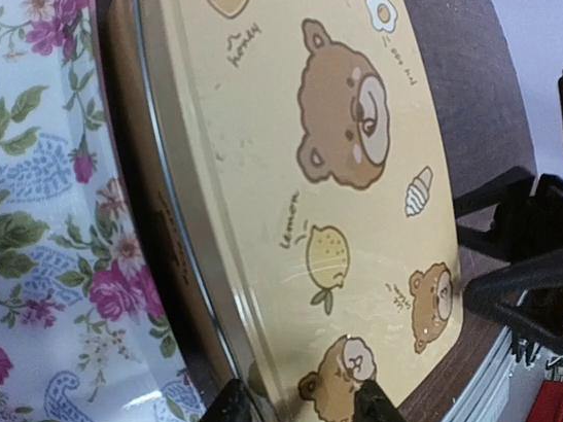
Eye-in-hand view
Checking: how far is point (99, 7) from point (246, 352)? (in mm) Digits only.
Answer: 141
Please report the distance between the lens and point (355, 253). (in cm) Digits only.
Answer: 10.9
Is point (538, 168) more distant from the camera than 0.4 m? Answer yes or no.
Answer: Yes.
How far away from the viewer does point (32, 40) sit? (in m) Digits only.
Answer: 0.093
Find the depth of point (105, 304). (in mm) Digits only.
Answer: 108
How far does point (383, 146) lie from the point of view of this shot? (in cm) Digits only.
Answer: 11.7
